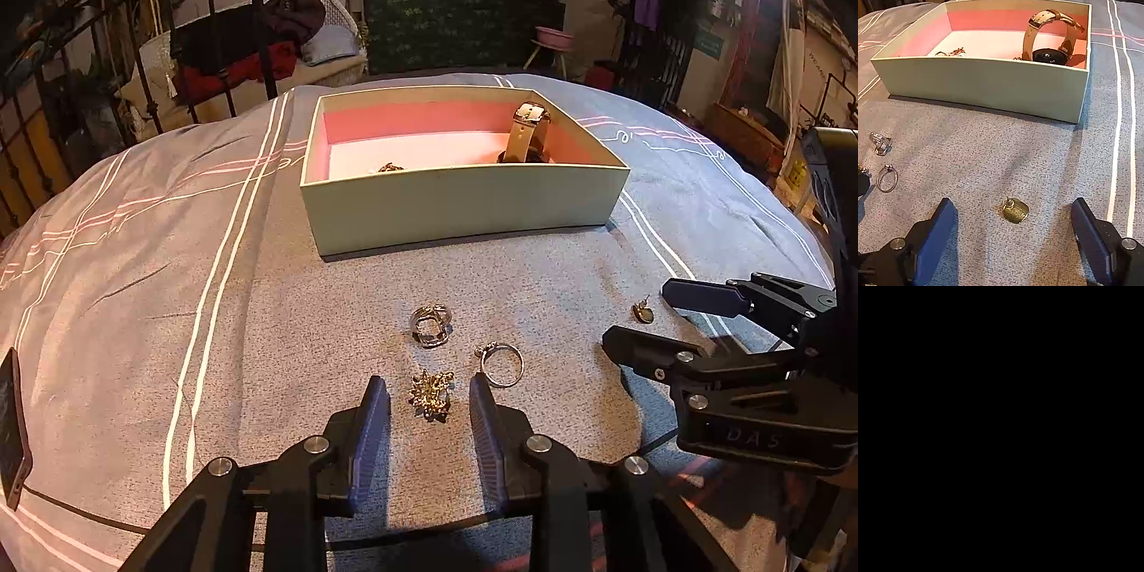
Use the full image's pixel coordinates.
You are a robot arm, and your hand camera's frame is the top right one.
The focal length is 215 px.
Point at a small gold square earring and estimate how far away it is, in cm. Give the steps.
Position in the image: (1016, 214)
Opposite edges: (1007, 221), (1021, 200)
Size in pixels = sqrt((1021 - 1007)^2 + (221 - 200)^2) = 25 px
Physical size ≈ 1.4 cm
Depth = focal length * physical size / size in pixels = 215 * 1.4 / 25 = 12.0 cm
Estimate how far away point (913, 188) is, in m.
0.13
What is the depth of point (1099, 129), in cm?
15.0
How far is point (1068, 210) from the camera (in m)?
0.12
